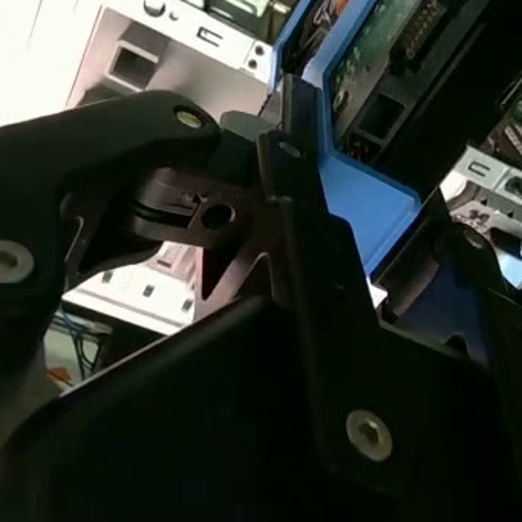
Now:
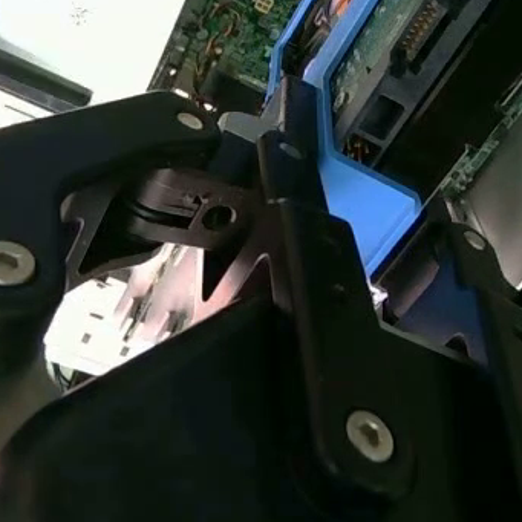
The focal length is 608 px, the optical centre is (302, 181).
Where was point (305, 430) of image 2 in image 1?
on the gripper
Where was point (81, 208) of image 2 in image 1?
on the gripper
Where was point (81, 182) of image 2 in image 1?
on the gripper
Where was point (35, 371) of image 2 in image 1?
on the gripper
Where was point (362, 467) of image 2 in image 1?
on the gripper
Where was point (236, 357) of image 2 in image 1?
on the gripper
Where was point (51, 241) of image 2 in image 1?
on the gripper
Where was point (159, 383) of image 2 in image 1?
on the gripper
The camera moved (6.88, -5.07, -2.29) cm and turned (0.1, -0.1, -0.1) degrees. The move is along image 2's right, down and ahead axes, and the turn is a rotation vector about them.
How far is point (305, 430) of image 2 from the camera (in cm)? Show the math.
In image 1: it moves with the camera, so can't triangulate
Depth by eye ≈ 6.4 cm
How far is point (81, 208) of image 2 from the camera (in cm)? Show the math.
In image 1: it moves with the camera, so can't triangulate
Depth by eye ≈ 9.2 cm
